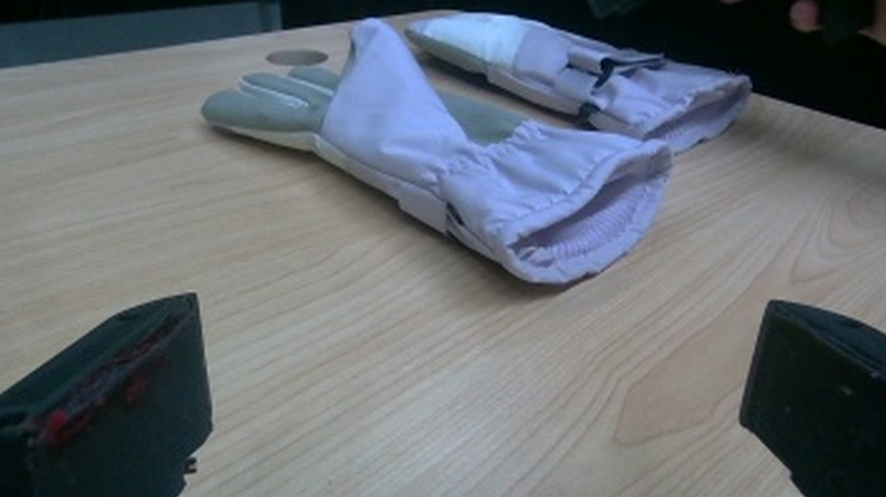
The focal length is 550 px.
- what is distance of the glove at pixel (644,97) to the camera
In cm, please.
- 31.7 cm.
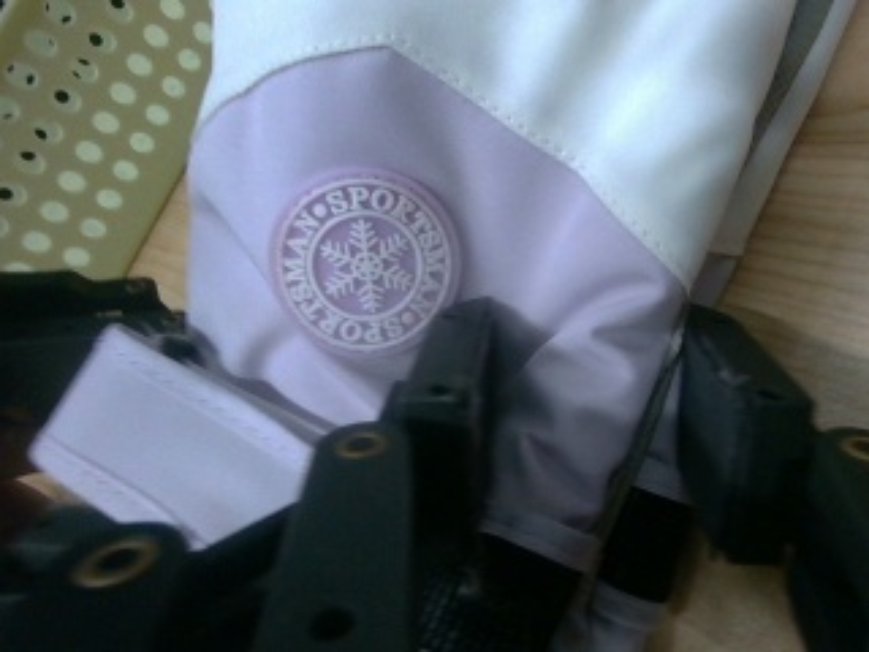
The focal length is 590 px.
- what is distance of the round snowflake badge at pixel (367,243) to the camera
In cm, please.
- 9.4 cm.
